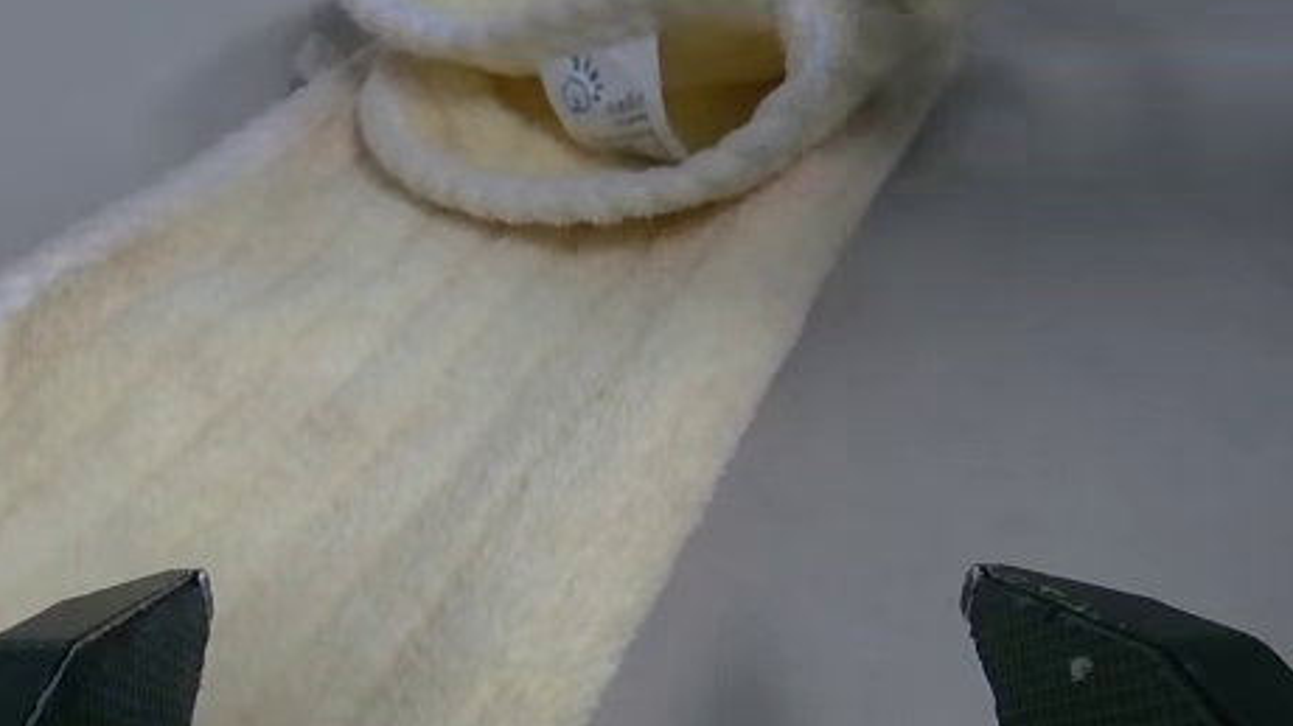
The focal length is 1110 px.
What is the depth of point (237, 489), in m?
0.15
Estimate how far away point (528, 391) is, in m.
0.17
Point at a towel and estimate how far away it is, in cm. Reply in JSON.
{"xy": [629, 23], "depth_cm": 19.3}
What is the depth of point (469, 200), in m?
0.20
